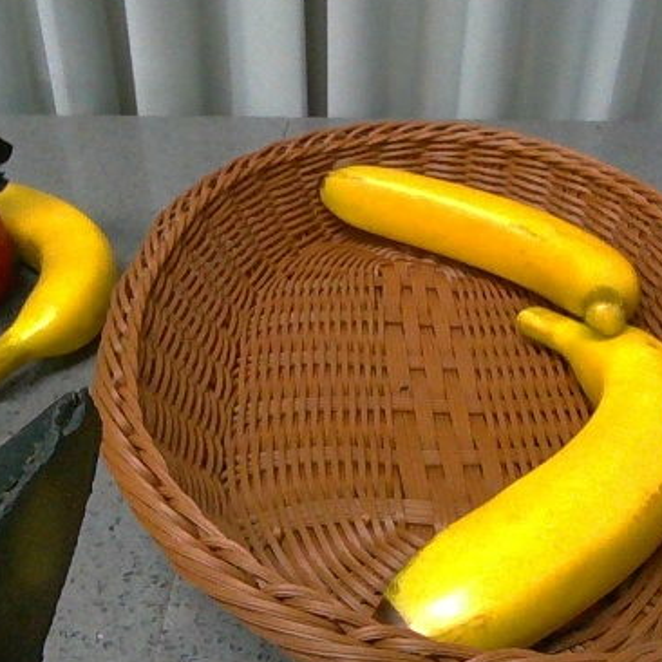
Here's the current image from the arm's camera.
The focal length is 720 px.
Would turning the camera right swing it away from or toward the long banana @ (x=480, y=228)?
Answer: toward
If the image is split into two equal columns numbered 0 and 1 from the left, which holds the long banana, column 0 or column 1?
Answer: column 1
